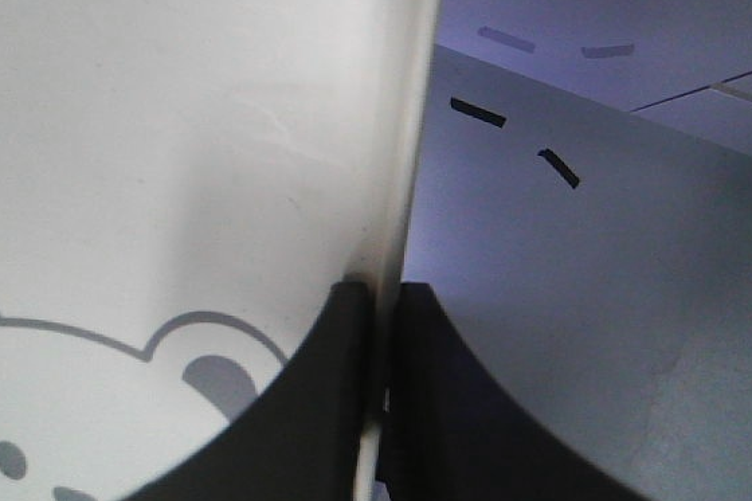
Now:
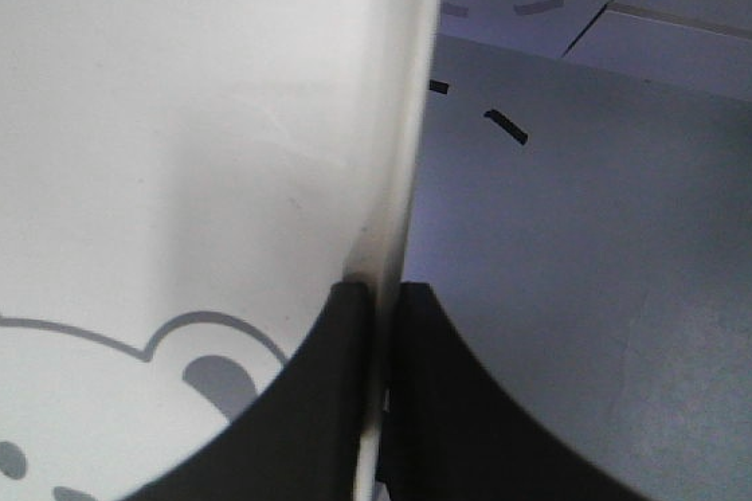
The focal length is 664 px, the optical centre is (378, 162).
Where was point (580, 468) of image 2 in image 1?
on the gripper
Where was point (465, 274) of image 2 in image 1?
[499, 311]
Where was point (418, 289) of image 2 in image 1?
on the gripper
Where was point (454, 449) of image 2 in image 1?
on the gripper
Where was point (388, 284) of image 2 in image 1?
on the gripper
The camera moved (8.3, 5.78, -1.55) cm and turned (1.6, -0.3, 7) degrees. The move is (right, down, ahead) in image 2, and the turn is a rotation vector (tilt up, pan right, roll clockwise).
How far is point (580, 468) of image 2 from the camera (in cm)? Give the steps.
In image 1: it moves with the camera, so can't triangulate
Estimated depth ≈ 6.6 cm
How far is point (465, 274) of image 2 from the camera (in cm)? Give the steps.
In image 1: (499, 311)
Lens distortion: small
With the camera's turn undone = (499, 311) rotated by (-1.6, 0.3, -7) degrees = (522, 314)
Disparity in x = 522 − 465 = 57 px
Pixels from centre = 522 − 378 = 144 px
Depth = (focal length × move right − pixels from centre × move ahead) ÷ disparity = (664 × 8.3 − 144 × (-1.55)) ÷ 57 = (5511.2 − (-223.2)) ÷ 57 = 5734.4 ÷ 57 = 100.6 cm
